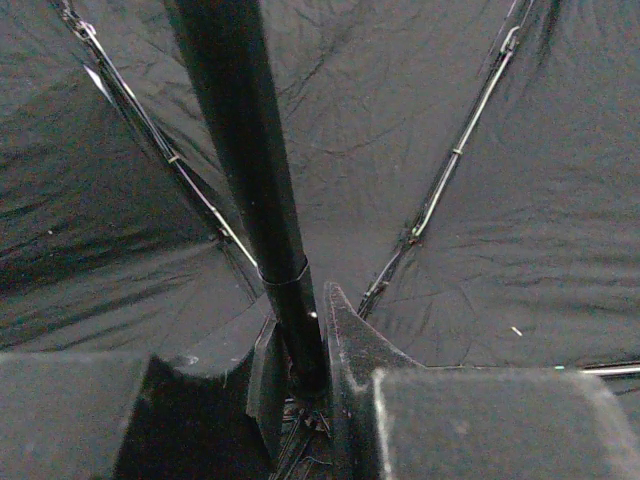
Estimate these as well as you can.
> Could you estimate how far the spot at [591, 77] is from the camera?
30.8 cm
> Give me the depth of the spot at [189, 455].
4.4 cm
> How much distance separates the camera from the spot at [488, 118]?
32.1 cm
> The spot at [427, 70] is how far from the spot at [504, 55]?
6.1 cm
